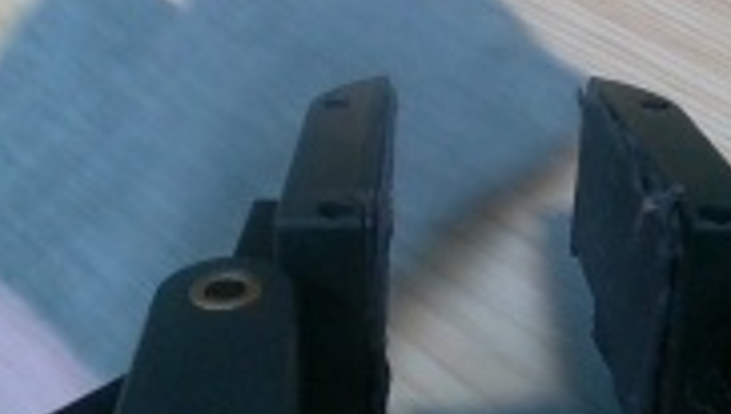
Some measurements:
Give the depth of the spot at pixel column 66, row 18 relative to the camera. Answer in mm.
185
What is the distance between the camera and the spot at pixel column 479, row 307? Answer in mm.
158
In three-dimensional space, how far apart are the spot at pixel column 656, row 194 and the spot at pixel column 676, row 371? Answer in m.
0.016
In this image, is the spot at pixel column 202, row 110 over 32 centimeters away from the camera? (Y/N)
N
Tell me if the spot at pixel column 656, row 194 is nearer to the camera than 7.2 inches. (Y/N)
Y
